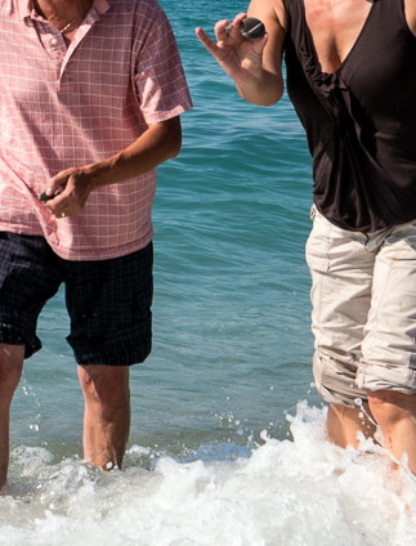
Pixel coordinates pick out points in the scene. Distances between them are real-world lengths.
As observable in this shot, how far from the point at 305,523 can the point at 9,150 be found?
1.54 m

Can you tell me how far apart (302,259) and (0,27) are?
4.80 m

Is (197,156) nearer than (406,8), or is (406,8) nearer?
(406,8)

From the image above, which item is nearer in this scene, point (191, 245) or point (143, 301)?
point (143, 301)

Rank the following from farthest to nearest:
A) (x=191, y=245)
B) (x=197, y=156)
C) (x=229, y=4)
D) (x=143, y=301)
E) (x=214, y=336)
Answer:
(x=229, y=4), (x=197, y=156), (x=191, y=245), (x=214, y=336), (x=143, y=301)

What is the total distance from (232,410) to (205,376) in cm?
41

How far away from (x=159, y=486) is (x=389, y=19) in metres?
1.86

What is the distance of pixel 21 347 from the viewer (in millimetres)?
3999

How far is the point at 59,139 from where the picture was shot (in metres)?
3.82

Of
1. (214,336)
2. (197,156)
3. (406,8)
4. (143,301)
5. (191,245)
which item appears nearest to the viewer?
(406,8)

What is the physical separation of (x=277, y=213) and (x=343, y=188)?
5.74m

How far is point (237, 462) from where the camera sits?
455cm

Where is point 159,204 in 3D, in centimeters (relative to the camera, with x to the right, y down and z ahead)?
(-39, -55, 943)

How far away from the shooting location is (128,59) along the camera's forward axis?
12.3 feet

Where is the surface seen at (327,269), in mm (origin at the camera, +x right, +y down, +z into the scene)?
(390, -12, 3888)

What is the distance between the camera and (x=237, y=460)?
462cm

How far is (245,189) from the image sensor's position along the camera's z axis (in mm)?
10064

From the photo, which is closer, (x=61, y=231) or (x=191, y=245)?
(x=61, y=231)

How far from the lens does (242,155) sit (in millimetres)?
11391

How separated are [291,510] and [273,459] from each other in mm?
373

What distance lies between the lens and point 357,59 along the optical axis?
3502 mm

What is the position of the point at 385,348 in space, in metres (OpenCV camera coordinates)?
(0.54, 0.23, 3.69)

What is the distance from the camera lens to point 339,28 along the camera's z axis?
3.58 meters
